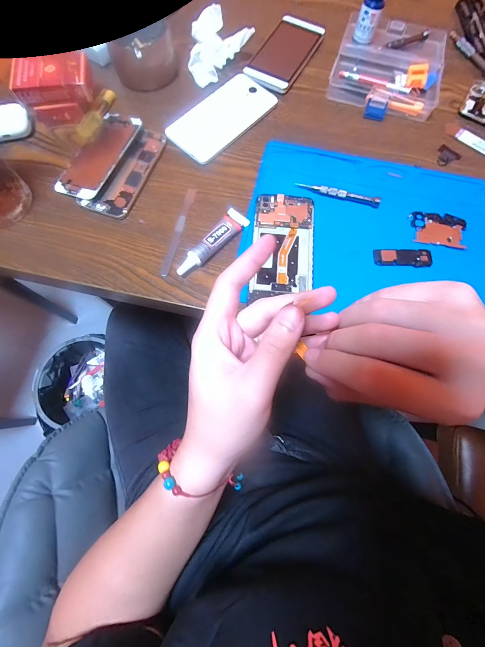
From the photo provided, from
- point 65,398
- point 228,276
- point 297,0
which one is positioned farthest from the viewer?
point 65,398

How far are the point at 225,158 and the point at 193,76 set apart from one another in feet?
0.51

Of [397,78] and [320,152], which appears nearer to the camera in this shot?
[320,152]

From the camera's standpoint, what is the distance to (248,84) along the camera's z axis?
389 mm

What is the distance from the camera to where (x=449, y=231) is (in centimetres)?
33.2

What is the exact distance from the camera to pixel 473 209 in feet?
1.12

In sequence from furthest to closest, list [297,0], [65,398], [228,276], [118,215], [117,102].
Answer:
[65,398] → [297,0] → [117,102] → [118,215] → [228,276]

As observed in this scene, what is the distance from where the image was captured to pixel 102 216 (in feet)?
1.10

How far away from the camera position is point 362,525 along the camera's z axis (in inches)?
9.51

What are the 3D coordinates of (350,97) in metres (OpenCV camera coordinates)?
(0.154, -0.324, 0.392)

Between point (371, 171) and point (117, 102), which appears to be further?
point (117, 102)

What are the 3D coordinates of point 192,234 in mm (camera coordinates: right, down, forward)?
(-60, -107, 330)

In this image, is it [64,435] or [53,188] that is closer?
[53,188]

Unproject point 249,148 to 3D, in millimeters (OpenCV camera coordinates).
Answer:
(9, -234, 367)

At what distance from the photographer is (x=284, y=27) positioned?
42.9 cm

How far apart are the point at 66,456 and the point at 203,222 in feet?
1.54

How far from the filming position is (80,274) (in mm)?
315

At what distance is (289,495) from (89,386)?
728 mm

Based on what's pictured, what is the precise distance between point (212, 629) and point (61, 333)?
113.3 cm

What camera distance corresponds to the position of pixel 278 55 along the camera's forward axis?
0.42 m

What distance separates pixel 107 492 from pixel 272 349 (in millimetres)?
533

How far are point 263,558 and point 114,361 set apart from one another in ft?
1.40

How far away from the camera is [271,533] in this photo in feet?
0.81
